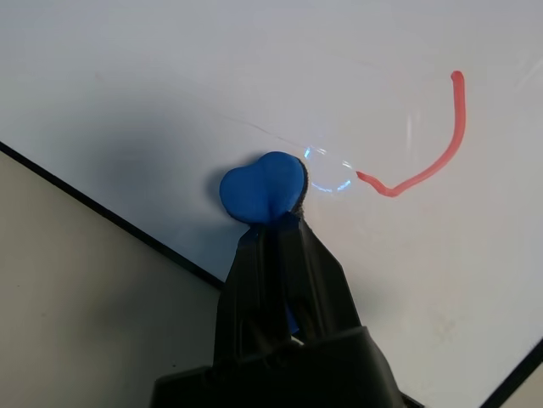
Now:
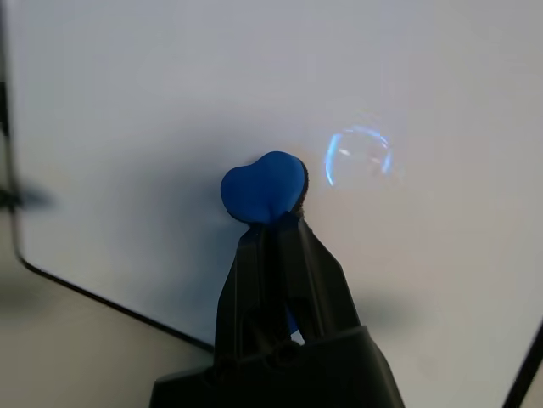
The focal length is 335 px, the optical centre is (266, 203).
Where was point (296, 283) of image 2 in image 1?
on the gripper
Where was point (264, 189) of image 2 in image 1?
moved
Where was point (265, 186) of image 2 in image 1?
moved
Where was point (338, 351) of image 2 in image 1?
on the gripper
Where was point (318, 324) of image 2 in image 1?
on the gripper
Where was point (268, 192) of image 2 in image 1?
moved
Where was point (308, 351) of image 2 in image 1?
on the gripper
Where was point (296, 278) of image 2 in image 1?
on the gripper
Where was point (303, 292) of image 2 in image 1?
on the gripper
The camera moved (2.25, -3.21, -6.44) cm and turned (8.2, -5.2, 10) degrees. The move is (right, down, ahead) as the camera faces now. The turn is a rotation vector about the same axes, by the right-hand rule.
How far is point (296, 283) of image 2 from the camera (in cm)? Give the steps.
In image 1: it moves with the camera, so can't triangulate
Estimated depth ≈ 8.8 cm
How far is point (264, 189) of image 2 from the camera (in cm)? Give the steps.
In image 1: it moved, so can't triangulate
Estimated depth ≈ 13.2 cm
